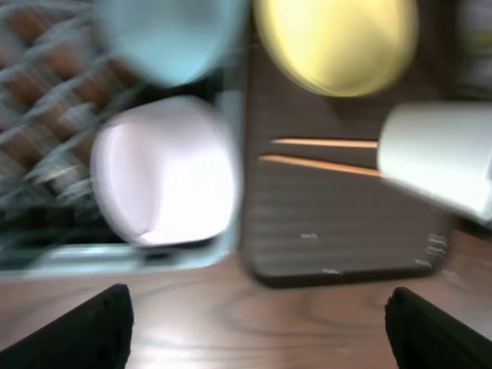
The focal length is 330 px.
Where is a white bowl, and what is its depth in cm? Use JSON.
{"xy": [166, 163], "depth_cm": 21.3}
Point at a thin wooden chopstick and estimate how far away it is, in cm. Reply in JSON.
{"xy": [318, 164], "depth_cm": 38.8}
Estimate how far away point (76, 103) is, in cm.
29.7
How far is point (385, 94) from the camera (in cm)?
41.6
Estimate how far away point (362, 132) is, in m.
0.41
